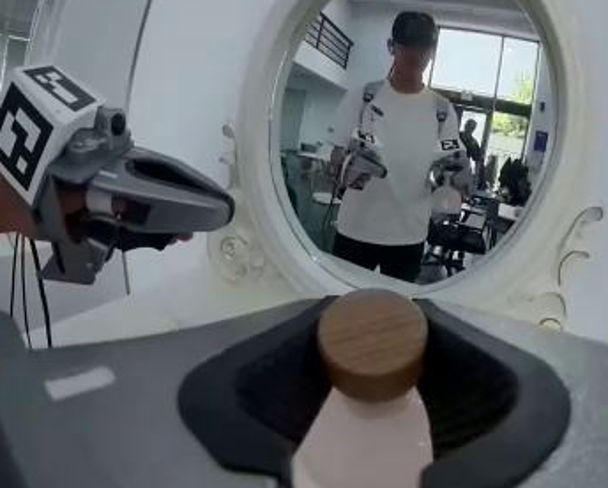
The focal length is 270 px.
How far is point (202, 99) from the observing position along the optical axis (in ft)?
1.66

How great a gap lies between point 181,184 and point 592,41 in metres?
0.49

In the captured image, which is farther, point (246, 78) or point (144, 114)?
point (144, 114)

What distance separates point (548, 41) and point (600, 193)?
0.21 m

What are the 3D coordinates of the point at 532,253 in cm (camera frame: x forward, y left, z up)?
(26.7, -28.5, -2.9)

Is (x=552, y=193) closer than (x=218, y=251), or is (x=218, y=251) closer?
(x=552, y=193)

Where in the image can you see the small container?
(368, 434)

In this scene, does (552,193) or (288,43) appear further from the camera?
(288,43)

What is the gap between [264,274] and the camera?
52.6 cm

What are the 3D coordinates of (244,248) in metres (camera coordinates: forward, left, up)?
(0.519, 0.110, -0.010)

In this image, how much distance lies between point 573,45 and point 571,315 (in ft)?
1.22

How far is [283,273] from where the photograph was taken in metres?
0.48

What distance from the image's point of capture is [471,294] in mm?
329

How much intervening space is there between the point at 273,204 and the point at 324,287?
16.7cm

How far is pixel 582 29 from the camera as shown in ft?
0.45

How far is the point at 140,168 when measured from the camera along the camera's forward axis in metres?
0.22

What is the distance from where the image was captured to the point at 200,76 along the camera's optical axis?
0.50 m

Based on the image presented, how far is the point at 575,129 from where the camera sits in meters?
0.19
